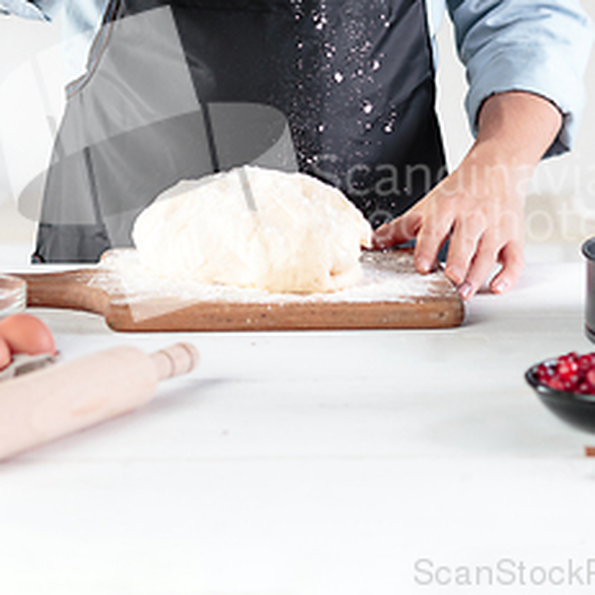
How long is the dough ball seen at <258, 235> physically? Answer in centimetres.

about 19.6 cm

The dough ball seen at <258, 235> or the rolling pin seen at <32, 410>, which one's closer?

the rolling pin

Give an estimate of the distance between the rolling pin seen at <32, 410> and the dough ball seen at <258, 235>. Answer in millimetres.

about 404 mm

